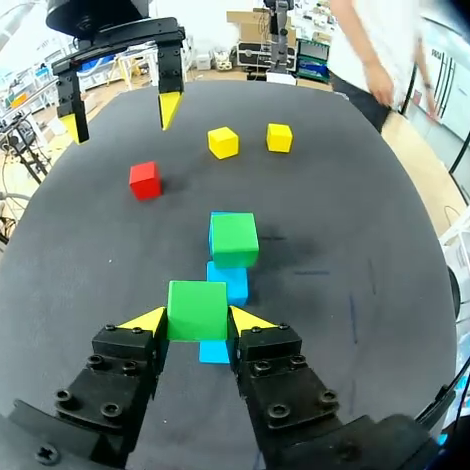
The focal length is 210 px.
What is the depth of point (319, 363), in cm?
13.1
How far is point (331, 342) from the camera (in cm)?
13.9
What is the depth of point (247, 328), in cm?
7.8
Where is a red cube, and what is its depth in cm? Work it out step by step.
Pixel: (145, 185)
Opposite edges: (140, 164), (148, 198)
Size in the image = sqrt((148 - 140)^2 + (198 - 164)^2) = 35 px
Physical size: about 4.1 cm
Depth = focal length * physical size / size in the image = 210 * 4.1 / 35 = 24.6 cm
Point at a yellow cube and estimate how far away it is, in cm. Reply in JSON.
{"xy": [223, 140], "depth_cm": 24.9}
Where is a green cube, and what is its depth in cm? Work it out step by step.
Pixel: (196, 305)
Opposite edges: (167, 311), (227, 311)
Size in the image = 227 - 167 = 60 px
Physical size: about 2.9 cm
Depth = focal length * physical size / size in the image = 210 * 2.9 / 60 = 10.2 cm
